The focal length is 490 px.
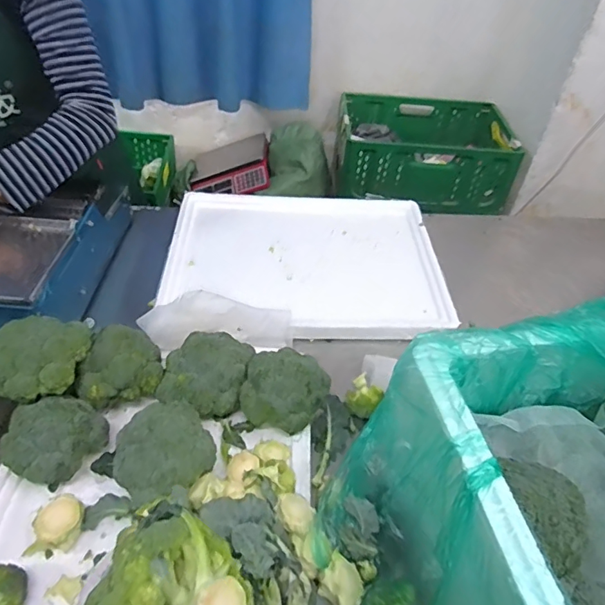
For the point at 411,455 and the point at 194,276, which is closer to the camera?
the point at 411,455

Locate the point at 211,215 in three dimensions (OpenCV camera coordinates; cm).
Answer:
(-20.2, -19.3, 108.7)

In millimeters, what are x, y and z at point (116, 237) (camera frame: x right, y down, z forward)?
(-377, -132, 998)

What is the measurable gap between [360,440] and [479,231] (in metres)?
0.732

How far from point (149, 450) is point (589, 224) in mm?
1157

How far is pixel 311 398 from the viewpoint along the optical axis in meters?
0.698

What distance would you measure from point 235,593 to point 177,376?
389 millimetres

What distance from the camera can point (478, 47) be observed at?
161.1 centimetres

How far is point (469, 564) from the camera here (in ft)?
1.490

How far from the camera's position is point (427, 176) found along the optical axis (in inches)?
63.09

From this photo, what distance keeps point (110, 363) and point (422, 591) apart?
485 mm

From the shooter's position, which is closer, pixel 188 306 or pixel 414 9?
pixel 188 306

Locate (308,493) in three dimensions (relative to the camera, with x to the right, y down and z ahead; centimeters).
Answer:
(0.9, 26.3, 68.3)

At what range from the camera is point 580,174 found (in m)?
1.627

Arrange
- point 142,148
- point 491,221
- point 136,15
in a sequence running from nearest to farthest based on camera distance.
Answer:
point 491,221, point 136,15, point 142,148

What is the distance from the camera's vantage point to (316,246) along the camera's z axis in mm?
1047

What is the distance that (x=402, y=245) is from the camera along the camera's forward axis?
105.7 cm

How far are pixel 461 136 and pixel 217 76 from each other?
94.3 cm

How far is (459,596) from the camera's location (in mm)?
473

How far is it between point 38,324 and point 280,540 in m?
0.414

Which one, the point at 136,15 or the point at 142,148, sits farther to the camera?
the point at 142,148

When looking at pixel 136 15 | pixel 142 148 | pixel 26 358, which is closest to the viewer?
pixel 26 358

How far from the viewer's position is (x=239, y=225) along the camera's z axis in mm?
1074
